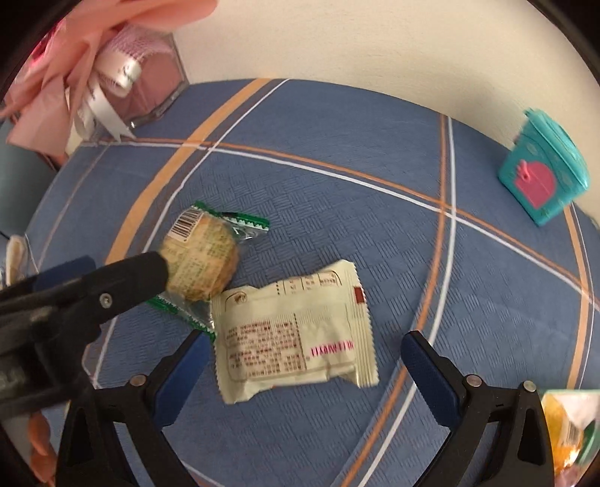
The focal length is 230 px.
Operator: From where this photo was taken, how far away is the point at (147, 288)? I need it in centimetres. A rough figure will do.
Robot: 8 centimetres
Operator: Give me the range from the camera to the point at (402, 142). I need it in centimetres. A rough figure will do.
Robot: 16 centimetres
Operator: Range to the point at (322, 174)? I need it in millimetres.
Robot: 151 millimetres
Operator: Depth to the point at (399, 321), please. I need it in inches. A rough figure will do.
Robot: 4 inches
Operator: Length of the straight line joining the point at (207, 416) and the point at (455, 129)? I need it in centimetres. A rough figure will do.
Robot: 32 centimetres
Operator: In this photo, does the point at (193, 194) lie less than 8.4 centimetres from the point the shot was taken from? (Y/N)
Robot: N
